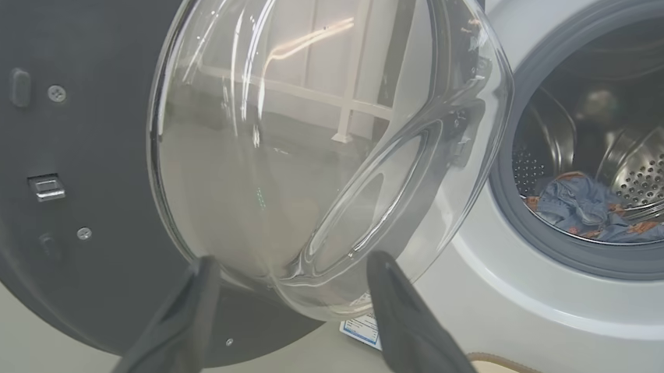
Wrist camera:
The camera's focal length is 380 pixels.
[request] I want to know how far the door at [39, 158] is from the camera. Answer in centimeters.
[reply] 16.9 cm
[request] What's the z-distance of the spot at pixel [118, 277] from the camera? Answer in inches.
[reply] 8.7 in
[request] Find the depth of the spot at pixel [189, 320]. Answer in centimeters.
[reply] 7.8 cm
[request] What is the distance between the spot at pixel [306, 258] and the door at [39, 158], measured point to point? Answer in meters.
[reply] 0.163 m
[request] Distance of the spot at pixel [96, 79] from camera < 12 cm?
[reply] No
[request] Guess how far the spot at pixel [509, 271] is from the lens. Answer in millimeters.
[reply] 554 mm
